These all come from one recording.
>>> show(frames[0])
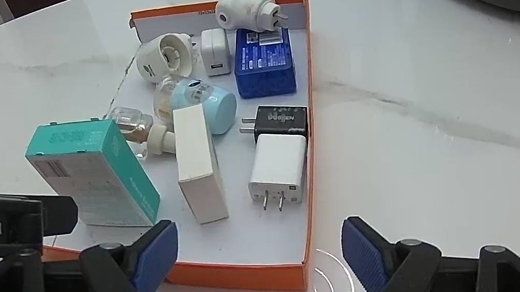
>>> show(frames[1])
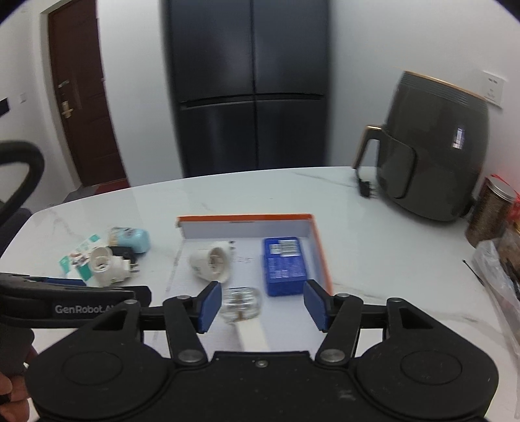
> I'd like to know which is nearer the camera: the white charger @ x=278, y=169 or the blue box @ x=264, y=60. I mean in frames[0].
The white charger.
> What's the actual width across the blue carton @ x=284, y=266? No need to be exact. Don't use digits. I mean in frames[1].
Six centimetres.
